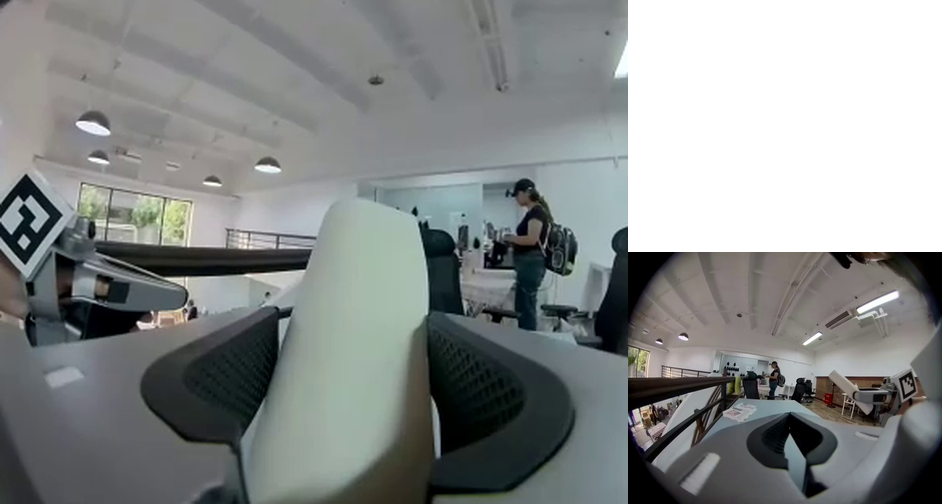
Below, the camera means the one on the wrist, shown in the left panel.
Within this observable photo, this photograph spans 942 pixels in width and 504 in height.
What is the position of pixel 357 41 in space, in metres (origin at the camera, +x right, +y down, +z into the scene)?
(0.465, -2.636, 2.296)

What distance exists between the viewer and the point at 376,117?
12.834 ft

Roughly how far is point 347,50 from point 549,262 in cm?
339.8

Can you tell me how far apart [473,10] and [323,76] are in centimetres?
232.8

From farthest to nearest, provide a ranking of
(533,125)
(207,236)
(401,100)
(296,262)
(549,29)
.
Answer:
(207,236)
(401,100)
(533,125)
(549,29)
(296,262)

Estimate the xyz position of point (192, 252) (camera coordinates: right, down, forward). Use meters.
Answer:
(-0.322, 0.011, 0.640)

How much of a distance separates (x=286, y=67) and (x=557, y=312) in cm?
424.9

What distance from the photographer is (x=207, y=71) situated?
10.251 feet

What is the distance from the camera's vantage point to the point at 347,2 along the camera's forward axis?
158.1 cm

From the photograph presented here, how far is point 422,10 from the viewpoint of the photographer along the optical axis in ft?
5.253

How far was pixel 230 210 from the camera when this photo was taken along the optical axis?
684.7 cm

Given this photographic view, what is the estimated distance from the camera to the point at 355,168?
428.6cm

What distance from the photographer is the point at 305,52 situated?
8.813 feet

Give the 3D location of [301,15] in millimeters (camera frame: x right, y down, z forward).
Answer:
(-276, -2688, 2004)

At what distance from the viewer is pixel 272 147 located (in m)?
5.575

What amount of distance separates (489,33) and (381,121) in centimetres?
244.2

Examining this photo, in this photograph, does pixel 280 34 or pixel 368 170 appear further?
pixel 368 170

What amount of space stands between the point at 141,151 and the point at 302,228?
4.599m

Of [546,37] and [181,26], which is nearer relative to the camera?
[546,37]

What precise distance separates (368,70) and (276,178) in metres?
3.538

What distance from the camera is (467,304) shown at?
62.29 inches

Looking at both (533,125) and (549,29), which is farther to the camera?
(533,125)

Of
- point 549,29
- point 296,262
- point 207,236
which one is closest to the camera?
point 296,262
